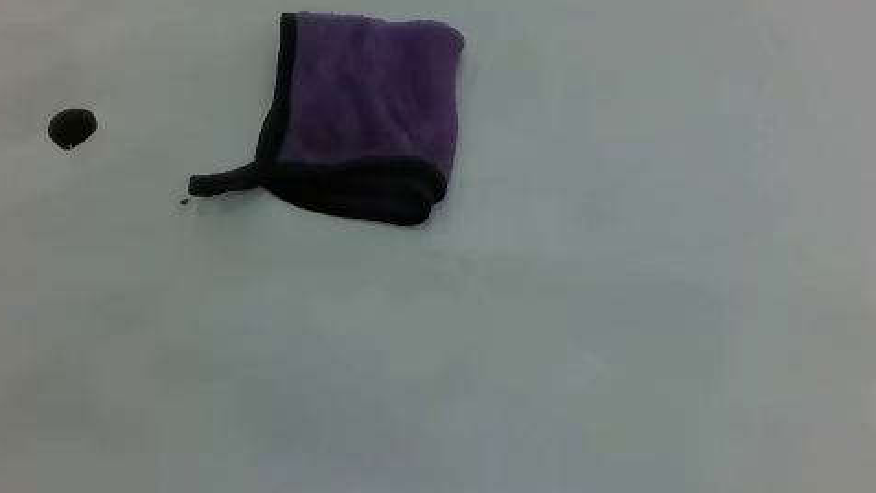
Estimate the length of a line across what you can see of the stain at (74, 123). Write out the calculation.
True size ≈ 2.5 cm
Endpoints: (55, 143), (87, 110)
Size in the image = √((87 − 55)² + (143 − 110)²) = 46 px
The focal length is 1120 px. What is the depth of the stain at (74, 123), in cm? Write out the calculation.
Distance = focal length × true size ÷ size in the image = 1120 × 2.5 ÷ 46 = 60.9 cm
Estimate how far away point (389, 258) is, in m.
0.558
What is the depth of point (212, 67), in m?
0.628
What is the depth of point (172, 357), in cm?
53.4
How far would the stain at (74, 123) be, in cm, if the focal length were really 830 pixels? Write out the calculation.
Distance = focal length × true size ÷ size in the image = 830 × 2.5 ÷ 46 = 45.1 cm
